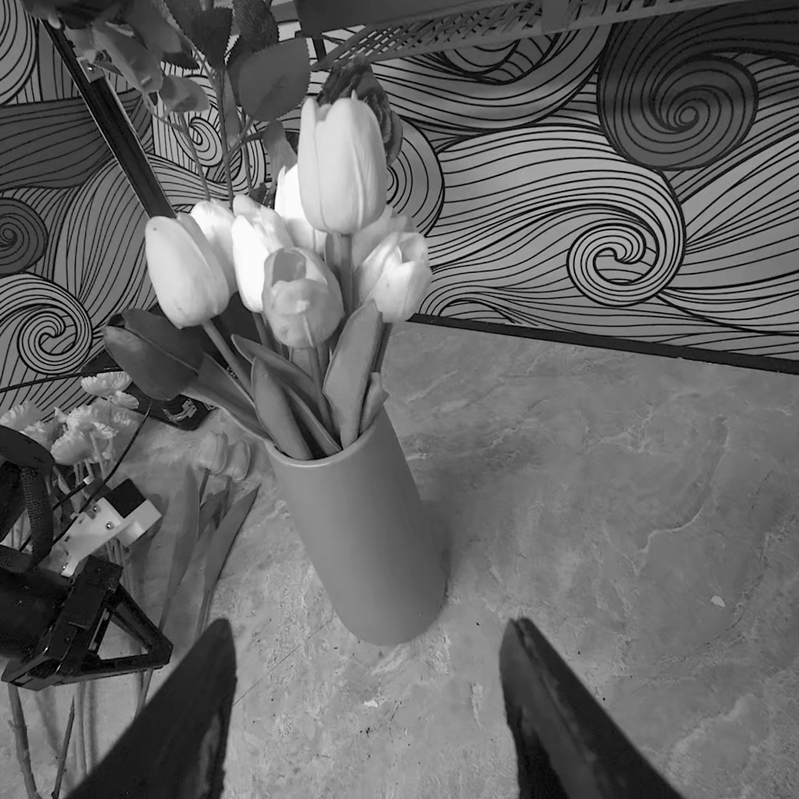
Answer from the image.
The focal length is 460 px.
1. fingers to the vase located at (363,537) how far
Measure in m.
About 0.202 m.
